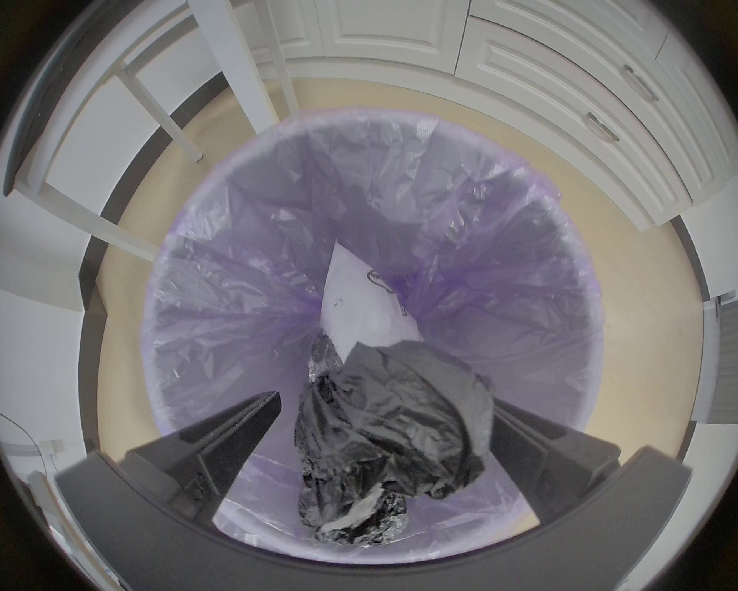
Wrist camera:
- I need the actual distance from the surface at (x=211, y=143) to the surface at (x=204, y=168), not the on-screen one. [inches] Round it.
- 5 inches
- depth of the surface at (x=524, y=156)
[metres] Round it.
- 0.36 metres
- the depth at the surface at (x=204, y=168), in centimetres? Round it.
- 40 centimetres
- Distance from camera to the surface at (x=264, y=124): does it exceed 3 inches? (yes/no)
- Yes
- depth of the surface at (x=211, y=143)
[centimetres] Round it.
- 43 centimetres
